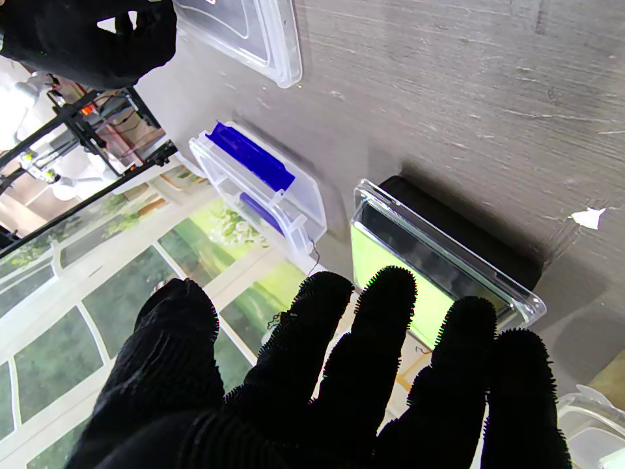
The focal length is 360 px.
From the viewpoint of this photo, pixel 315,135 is 35.5 cm away.
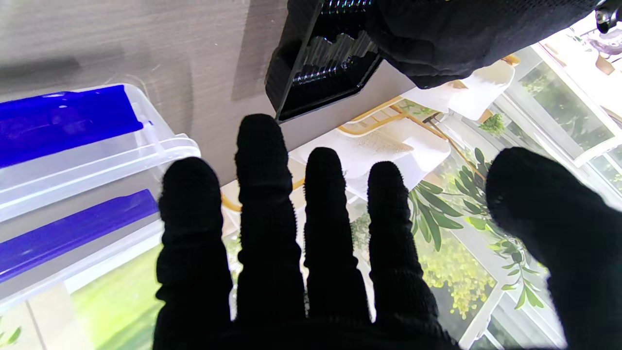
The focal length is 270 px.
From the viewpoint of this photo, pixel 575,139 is 71.4 cm away.
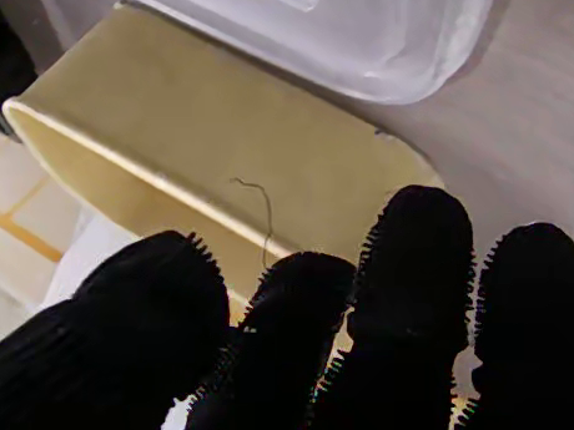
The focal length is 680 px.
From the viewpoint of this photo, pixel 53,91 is 23.5 cm away.
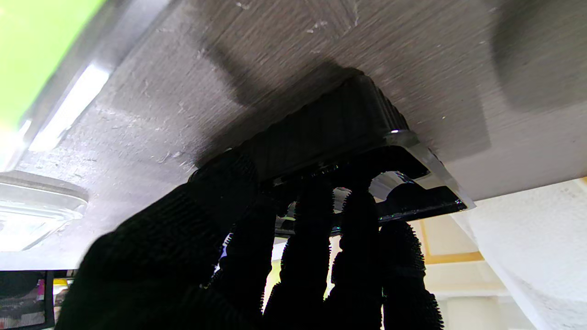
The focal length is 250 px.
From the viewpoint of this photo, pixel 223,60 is 8.4 cm away.
